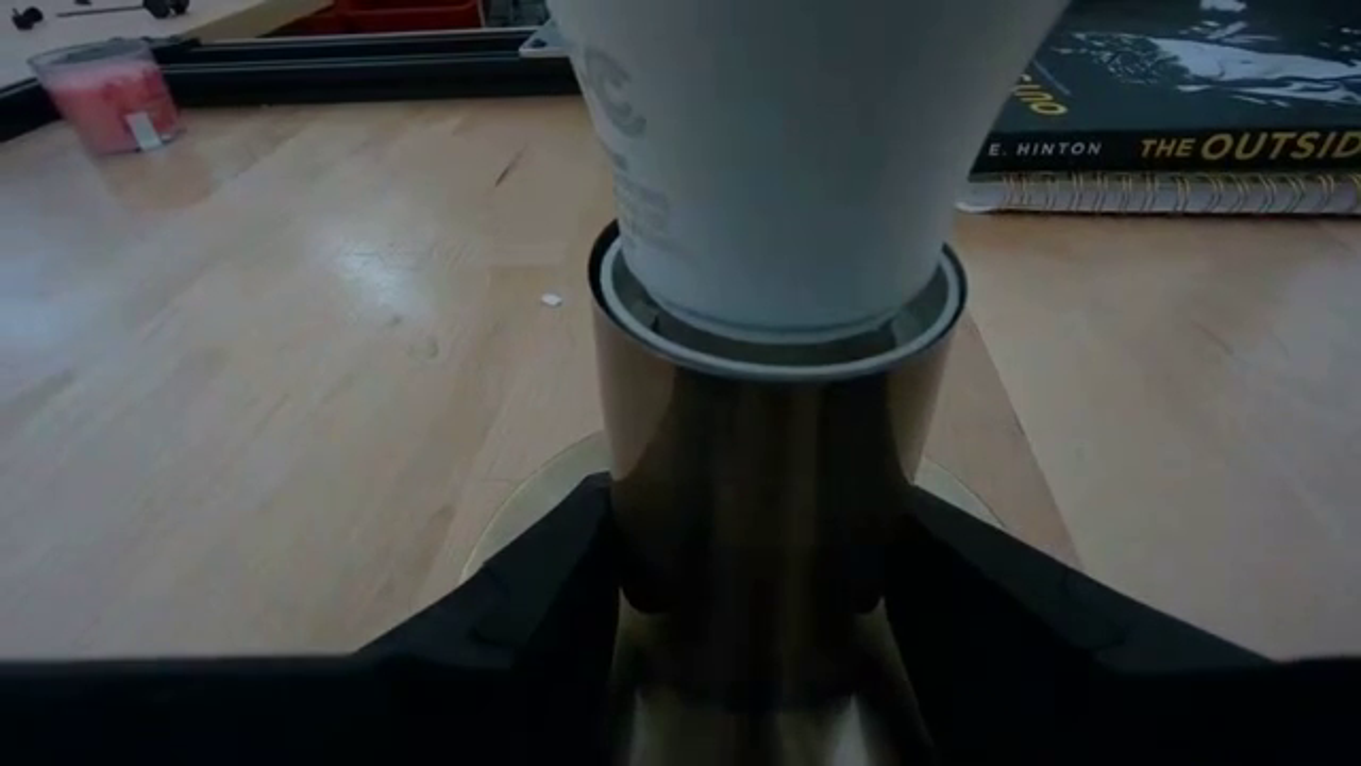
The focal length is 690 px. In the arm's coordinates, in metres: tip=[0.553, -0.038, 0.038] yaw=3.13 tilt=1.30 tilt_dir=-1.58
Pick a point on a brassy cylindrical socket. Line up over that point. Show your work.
Brassy cylindrical socket: at (768, 460)
Going straight down, the gripper lands at: (745, 629)
Gap right in the picture ≈ -0.001 m
Gap up in the picture ≈ -0.026 m (measured in the arm's xy plane; from this camera angle, the point appears above the landing spot)
Picture right, in the arm's axes = (cos(yaw), sin(yaw)) = (cos(3.13), sin(3.13)) = (-1.000, 0.012)
Picture up, in the arm's axes = (-sin(yaw), cos(yaw)) = (-0.012, -1.000)
Move = gap right * picture right + gap up * picture up = -0.001 * (-1.000, 0.012) + (-0.026) * (-0.012, -1.000) = (0.001, 0.026) m
New position = tip + move = (0.553, -0.038) + (0.001, 0.026) = (0.554, -0.012) m
Length of the move = sqrt(0.001^2 + 0.026^2) = 0.026 m
Lined up before the move (within 0.02 m)? 0.026 >= 0.02, so no
